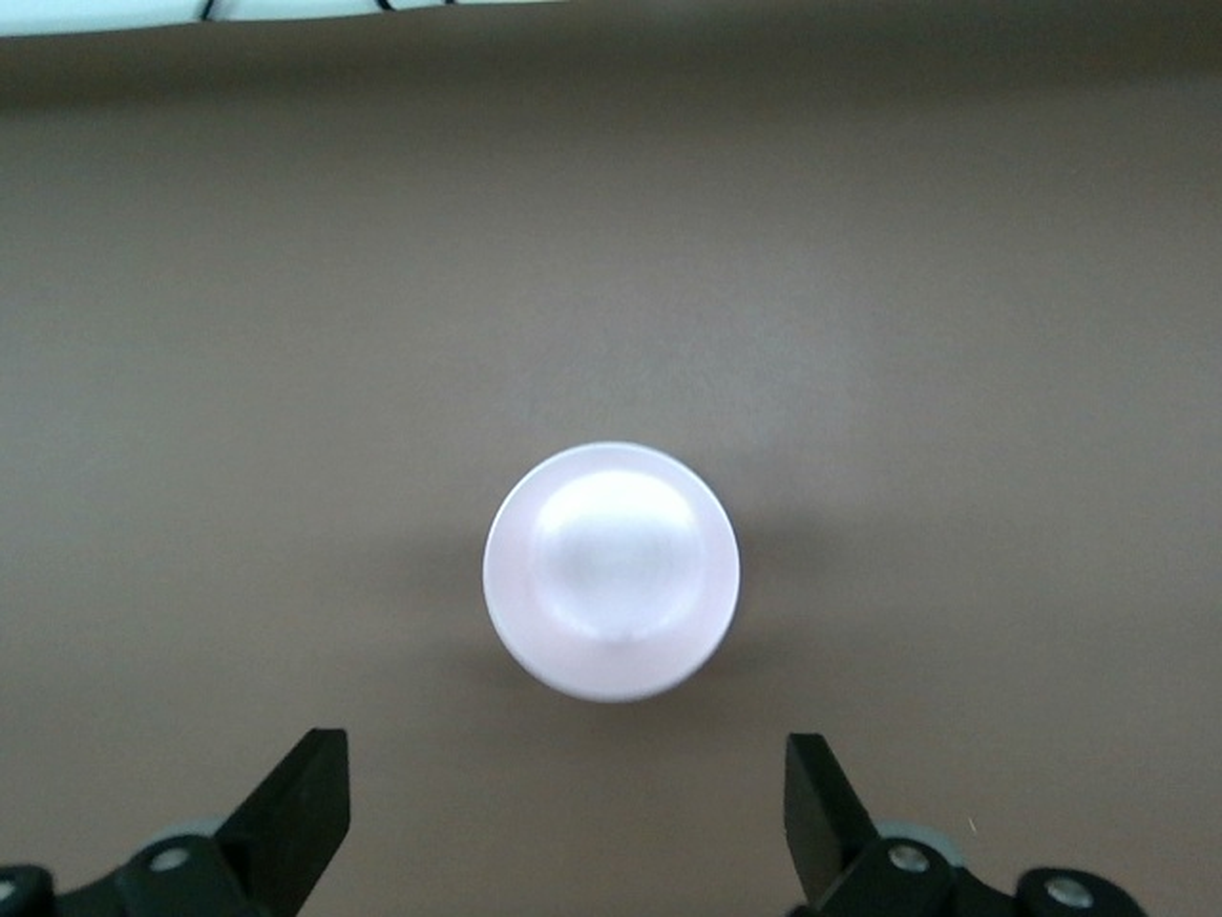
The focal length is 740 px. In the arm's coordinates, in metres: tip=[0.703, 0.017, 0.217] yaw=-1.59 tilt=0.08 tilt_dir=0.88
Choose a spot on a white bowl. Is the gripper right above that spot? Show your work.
White bowl: at (613, 553)
Where the gripper would land: (626, 570)
Error right in the image ≈ -0.006 m
Error up in the image ≈ 0.009 m
Image right, in the arm's axes = (cos(yaw), sin(yaw)) = (cos(-1.59), sin(-1.59)) = (-0.019, -1.000)
Image up, in the arm's axes = (-sin(yaw), cos(yaw)) = (1.000, -0.019)
Move = error right × image right + error up × image up = -0.006 × (-0.019, -1.000) + 0.009 × (1.000, -0.019) = (0.009, 0.006) m
New position = tip + move = (0.703, 0.017) + (0.009, 0.006) = (0.712, 0.023) m
Length of the move = √(0.009² + 0.006²) = 0.011 m
Lined up (within 0.02 m)? 0.011 < 0.02, so yes
